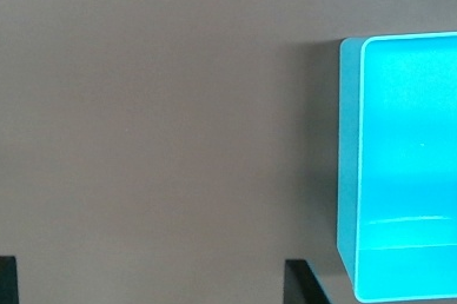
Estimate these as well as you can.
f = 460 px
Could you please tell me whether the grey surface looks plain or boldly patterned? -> Plain, with no bold pattern
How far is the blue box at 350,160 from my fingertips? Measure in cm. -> 44.7 cm
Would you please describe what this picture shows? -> A bright blue, open container sits at the right edge of a plain grey surface, with two dark gripper tips visible along the bottom and left of the view.
